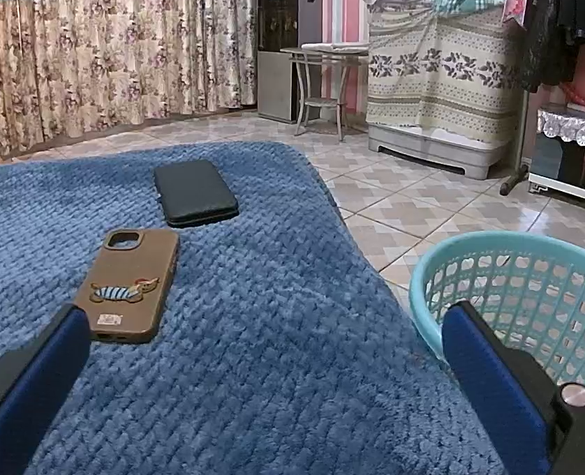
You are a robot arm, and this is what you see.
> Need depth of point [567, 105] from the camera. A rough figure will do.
6 feet
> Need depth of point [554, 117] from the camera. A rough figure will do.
6 feet
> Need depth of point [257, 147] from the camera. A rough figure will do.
2 feet
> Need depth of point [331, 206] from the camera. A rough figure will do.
2 feet
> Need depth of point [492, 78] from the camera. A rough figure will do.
6 feet
